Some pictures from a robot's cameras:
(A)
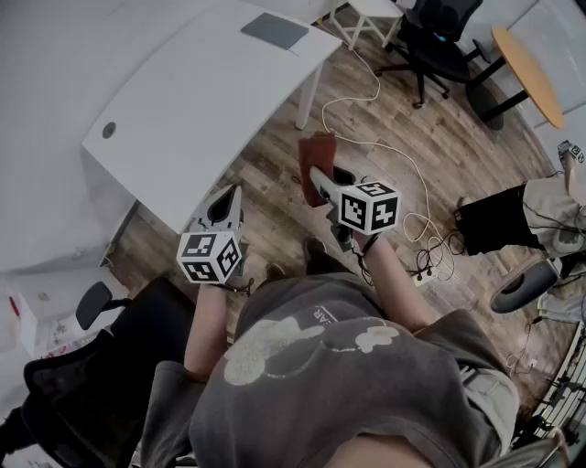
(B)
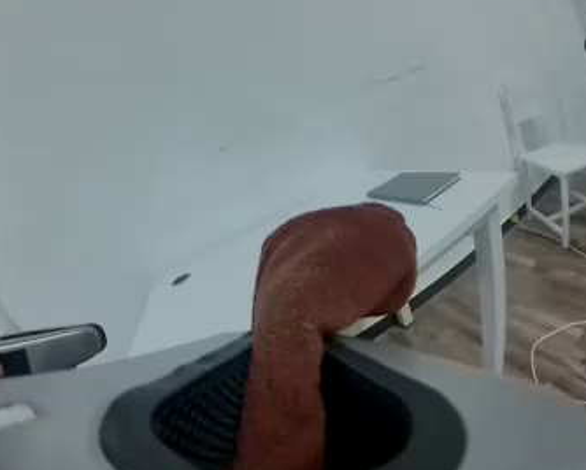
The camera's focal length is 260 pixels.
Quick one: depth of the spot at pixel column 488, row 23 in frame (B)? Approx. 1.112 m.
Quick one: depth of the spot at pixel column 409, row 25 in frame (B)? Approx. 0.978 m.
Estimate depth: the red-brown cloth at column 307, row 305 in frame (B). Approx. 0.102 m.
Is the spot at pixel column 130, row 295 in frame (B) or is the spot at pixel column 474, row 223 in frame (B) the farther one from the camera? The spot at pixel column 130, row 295 in frame (B).
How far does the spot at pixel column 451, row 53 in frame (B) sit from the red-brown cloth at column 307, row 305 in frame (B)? Approx. 1.580 m.
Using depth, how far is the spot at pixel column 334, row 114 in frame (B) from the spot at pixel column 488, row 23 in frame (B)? Approx. 1.306 m.
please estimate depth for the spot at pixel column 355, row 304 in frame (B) Approx. 0.109 m.
